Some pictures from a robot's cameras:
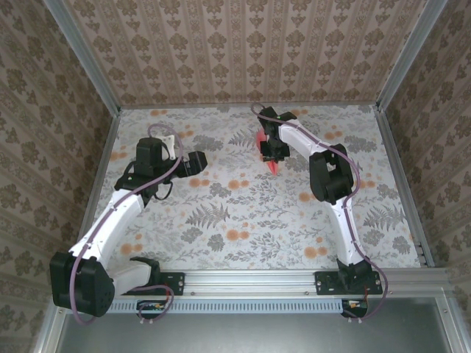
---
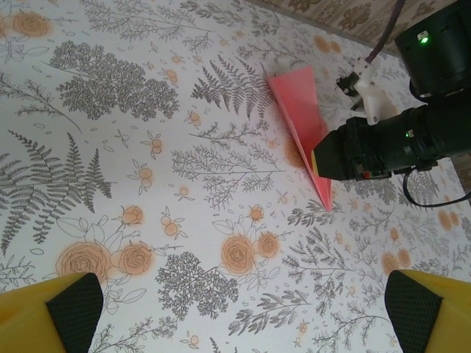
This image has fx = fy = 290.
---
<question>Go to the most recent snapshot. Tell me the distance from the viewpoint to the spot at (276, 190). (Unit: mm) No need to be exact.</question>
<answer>371 millimetres.</answer>
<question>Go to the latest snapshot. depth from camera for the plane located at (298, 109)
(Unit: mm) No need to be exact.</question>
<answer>416 millimetres.</answer>
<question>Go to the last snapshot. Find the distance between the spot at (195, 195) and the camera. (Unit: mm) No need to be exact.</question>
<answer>313 millimetres.</answer>
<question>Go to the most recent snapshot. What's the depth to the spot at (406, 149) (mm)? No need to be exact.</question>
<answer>287 millimetres.</answer>
